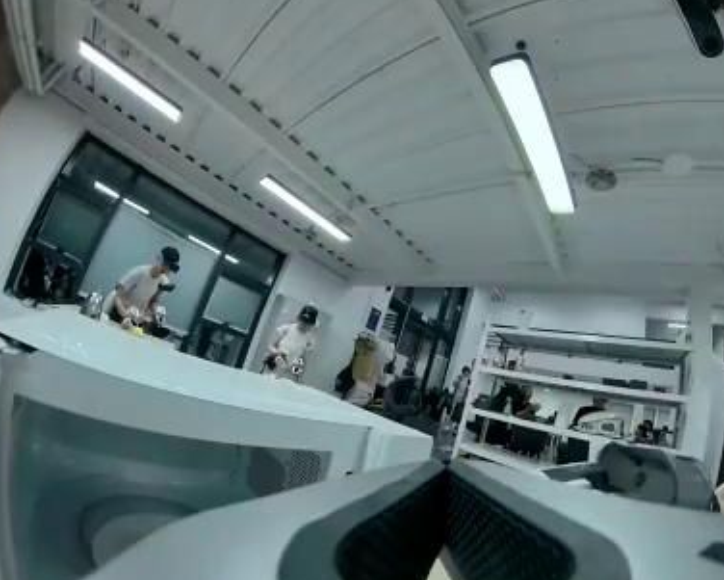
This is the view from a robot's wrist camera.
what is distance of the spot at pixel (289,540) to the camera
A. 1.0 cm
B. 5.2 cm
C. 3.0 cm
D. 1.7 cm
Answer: B.
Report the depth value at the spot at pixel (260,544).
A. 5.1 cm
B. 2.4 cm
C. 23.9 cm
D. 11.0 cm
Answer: A.
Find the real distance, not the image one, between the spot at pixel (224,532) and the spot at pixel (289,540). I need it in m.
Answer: 0.016 m.
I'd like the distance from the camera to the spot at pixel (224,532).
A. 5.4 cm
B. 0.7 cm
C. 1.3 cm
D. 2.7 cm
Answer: A.
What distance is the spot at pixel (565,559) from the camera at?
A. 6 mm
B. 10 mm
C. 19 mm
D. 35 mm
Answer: D.
